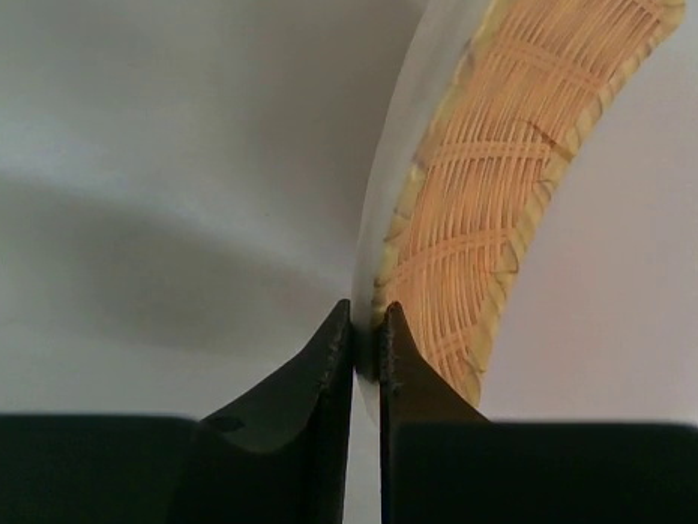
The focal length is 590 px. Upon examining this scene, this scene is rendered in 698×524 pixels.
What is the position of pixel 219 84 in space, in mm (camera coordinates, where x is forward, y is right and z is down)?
(174, -38, -52)

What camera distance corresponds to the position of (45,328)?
182 millimetres

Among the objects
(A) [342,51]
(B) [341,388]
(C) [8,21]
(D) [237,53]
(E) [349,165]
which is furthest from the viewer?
(E) [349,165]

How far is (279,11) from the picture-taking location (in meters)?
0.173

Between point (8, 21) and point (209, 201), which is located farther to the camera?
point (209, 201)

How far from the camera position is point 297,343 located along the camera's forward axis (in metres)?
0.254

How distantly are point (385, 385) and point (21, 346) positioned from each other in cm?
13.5

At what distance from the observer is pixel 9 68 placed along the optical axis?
14.2 centimetres

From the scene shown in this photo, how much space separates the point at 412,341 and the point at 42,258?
0.373 ft

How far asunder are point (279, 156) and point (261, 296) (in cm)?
5.7

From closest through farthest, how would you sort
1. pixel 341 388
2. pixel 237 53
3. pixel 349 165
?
pixel 341 388, pixel 237 53, pixel 349 165

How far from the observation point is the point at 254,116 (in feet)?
0.611

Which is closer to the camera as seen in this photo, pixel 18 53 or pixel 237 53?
pixel 18 53

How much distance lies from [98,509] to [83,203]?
6.01 inches

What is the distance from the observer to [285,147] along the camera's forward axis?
0.653 ft

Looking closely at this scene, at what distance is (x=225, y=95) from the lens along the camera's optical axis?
177 millimetres

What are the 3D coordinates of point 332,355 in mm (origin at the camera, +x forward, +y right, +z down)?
(107, -3, 17)

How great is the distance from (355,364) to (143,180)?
10.4cm

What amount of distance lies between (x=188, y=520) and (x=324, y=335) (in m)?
0.085

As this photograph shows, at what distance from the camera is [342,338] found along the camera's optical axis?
0.385 feet

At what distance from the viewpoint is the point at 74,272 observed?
0.586 feet

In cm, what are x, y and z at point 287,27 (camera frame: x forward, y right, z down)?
(17.7, -1.8, -7.0)

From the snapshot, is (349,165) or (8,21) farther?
(349,165)
